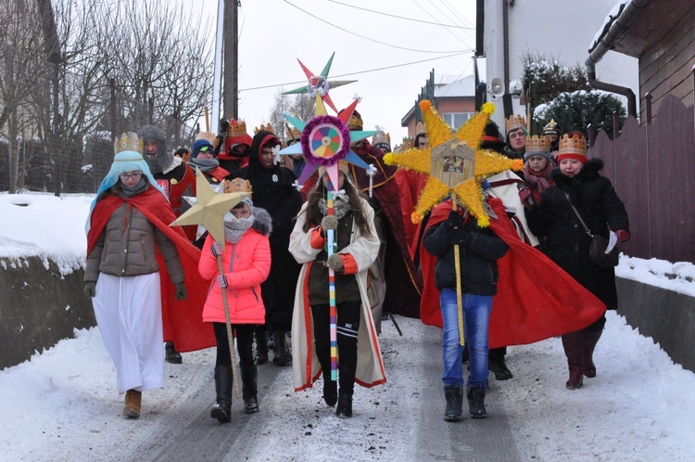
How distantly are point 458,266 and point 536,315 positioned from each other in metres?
1.24

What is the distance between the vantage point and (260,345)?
30.2 ft

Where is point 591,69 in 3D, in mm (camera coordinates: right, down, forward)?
(4283, -2837, 16625)

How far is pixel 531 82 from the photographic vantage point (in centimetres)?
2297

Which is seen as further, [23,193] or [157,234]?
[23,193]

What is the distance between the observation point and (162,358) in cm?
723

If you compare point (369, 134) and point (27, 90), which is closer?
point (369, 134)

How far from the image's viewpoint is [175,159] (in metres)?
9.79

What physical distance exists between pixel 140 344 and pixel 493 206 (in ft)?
9.35

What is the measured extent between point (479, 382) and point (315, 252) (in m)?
1.50

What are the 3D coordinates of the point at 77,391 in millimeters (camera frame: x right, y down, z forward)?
(-2172, 1293, 7621)

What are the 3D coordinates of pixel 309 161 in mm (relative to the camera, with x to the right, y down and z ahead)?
(-281, -517, 7098)

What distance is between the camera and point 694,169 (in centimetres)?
793

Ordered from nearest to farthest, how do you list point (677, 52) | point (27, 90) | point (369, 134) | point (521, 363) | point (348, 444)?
1. point (348, 444)
2. point (369, 134)
3. point (521, 363)
4. point (677, 52)
5. point (27, 90)

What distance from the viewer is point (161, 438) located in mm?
6383

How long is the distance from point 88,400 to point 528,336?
3516mm

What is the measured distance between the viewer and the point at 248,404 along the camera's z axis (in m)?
7.01

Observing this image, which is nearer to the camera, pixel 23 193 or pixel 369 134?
pixel 369 134

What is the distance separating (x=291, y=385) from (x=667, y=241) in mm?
3767

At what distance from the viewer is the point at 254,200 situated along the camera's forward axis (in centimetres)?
931

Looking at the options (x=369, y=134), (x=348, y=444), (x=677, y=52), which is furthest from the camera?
(x=677, y=52)

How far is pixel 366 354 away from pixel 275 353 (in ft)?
7.12

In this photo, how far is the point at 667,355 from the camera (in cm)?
752
